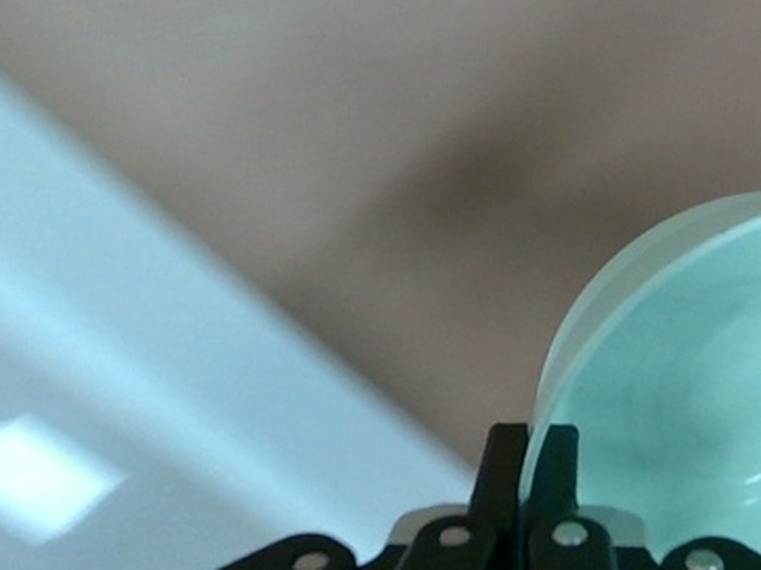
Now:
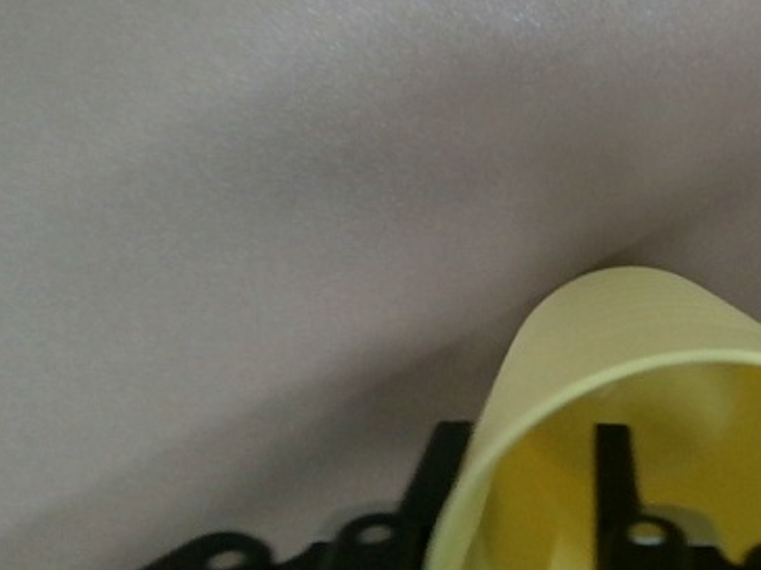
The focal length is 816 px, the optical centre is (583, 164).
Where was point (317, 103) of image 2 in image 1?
out of view
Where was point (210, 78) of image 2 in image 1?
out of view
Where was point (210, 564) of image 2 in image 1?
on the gripper
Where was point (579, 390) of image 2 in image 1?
moved
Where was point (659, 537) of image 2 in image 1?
on the gripper
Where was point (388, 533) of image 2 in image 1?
on the gripper
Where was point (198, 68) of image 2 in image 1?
out of view
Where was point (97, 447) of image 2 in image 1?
out of view
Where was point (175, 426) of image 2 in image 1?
out of view
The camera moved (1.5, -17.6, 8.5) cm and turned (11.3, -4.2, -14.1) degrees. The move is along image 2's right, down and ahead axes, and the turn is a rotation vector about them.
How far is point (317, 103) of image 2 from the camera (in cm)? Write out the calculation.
Same point in image 1: out of view, so can't triangulate
Estimated depth ≈ 18.6 cm
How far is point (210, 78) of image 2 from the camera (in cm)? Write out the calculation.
Same point in image 1: out of view, so can't triangulate
Estimated depth ≈ 18.3 cm
